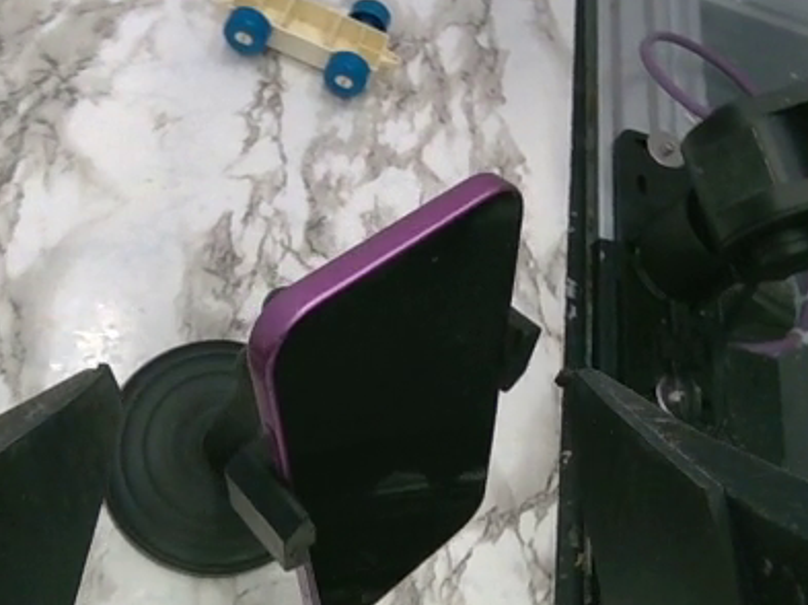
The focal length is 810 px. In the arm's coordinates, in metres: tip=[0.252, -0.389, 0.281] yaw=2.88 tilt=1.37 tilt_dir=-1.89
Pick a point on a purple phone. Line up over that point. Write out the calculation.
Purple phone: at (401, 332)
Spot straight below the gripper: (316, 430)
Error right in the picture ≈ 0.015 m
Error up in the picture ≈ 0.018 m
Picture right, in the arm's axes = (cos(yaw), sin(yaw)) = (cos(2.88), sin(2.88)) = (-0.966, 0.259)
Picture up, in the arm's axes = (-sin(yaw), cos(yaw)) = (-0.259, -0.966)
Move = error right × picture right + error up × picture up = 0.015 × (-0.966, 0.259) + 0.018 × (-0.259, -0.966) = (-0.019, -0.014) m
Target = tip + move = (0.252, -0.389) + (-0.019, -0.014) = (0.233, -0.403) m
Distance to move = √((-0.019)² + (-0.014)²) = 0.024 m
Already lined up (within 0.02 m)? 0.024 ≥ 0.02, so no
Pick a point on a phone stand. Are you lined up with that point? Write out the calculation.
Phone stand: at (169, 470)
Spot straight below the gripper: (316, 430)
Error right in the picture ≈ -0.026 m
Error up in the picture ≈ 0.048 m, after correcting for the viewing angle (in raw pixels, the point is below the landing spot)
Picture right, in the arm's axes = (cos(yaw), sin(yaw)) = (cos(2.88), sin(2.88)) = (-0.966, 0.259)
Picture up, in the arm's axes = (-sin(yaw), cos(yaw)) = (-0.259, -0.966)
Move = error right × picture right + error up × picture up = -0.026 × (-0.966, 0.259) + 0.048 × (-0.259, -0.966) = (0.013, -0.053) m
Target = tip + move = (0.252, -0.389) + (0.013, -0.053) = (0.265, -0.442) m
Distance to move = √(0.013² + (-0.053)²) = 0.055 m
Lined up (within 0.02 m)? 0.055 ≥ 0.02, so no
